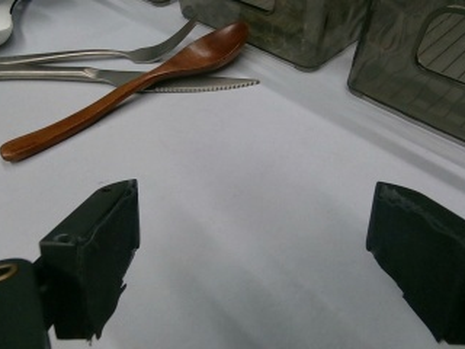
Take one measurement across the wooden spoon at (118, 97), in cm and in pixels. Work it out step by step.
Real size ~ 17.8 cm
Edge pixels: (2, 156), (247, 33)
Size in pixels = sqrt((247 - 2)**2 + (156 - 33)**2) = 274 px
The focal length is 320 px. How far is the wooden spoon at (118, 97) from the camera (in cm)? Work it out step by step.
Depth = focal length * real size / size in pixels = 320 * 17.8 / 274 = 20.8 cm
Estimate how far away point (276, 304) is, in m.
0.122
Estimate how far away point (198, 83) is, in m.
0.218
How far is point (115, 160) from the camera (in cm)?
17.9
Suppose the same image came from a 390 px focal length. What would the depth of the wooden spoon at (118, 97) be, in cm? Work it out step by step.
Depth = focal length * real size / size in pixels = 390 * 17.8 / 274 = 25.3 cm
